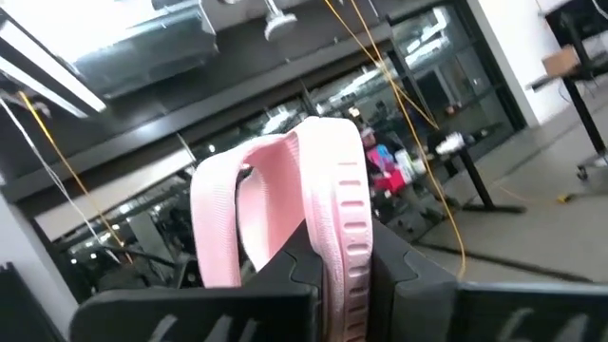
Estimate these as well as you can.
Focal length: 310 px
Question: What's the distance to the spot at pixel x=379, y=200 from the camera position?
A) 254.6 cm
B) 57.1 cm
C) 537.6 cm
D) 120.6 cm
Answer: A)

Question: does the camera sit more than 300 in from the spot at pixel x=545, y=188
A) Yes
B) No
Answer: B)

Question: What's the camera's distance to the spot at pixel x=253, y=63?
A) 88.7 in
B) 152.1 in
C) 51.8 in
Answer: B)

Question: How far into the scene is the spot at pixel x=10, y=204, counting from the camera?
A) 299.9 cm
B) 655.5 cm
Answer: A)

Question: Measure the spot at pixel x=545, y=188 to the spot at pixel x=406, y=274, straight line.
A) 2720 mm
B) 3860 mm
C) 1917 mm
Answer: B)

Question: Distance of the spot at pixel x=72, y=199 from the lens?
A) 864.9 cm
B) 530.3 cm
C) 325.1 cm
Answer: C)

